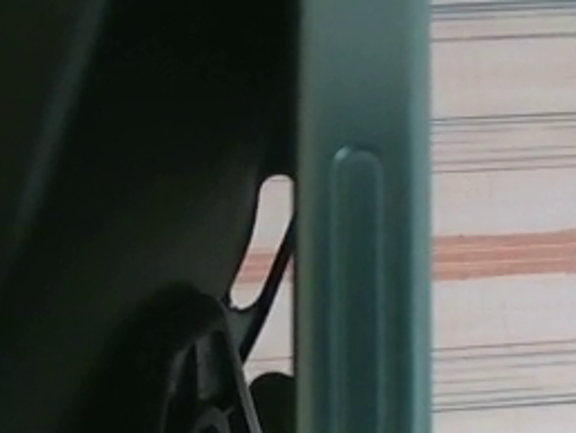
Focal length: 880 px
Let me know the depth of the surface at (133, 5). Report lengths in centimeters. The photo places the surface at (133, 5) at a depth of 6.7 cm.
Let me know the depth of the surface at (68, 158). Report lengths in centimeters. The photo places the surface at (68, 158) at a depth of 6.4 cm.
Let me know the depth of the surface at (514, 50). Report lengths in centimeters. The photo places the surface at (514, 50) at a depth of 74.8 cm.
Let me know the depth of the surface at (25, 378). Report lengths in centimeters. The photo places the surface at (25, 378) at a depth of 6.7 cm.
